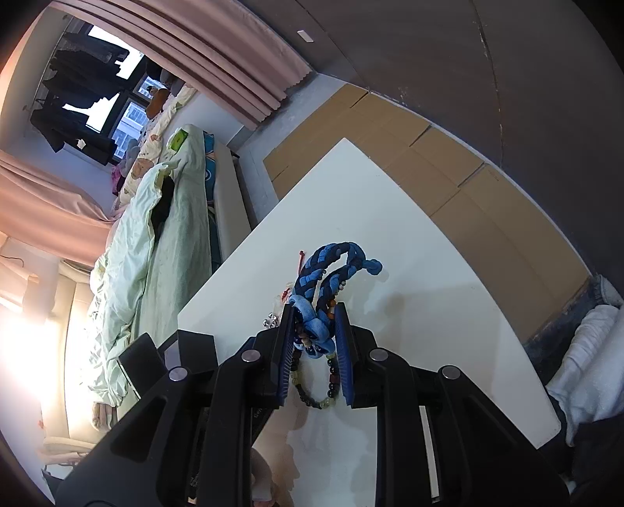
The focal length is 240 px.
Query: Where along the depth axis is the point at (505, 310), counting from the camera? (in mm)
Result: 424
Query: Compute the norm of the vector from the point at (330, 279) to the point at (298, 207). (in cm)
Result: 17.1
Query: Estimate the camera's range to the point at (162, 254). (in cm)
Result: 64.3
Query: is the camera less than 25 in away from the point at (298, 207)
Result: yes
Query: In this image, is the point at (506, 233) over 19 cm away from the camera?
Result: yes
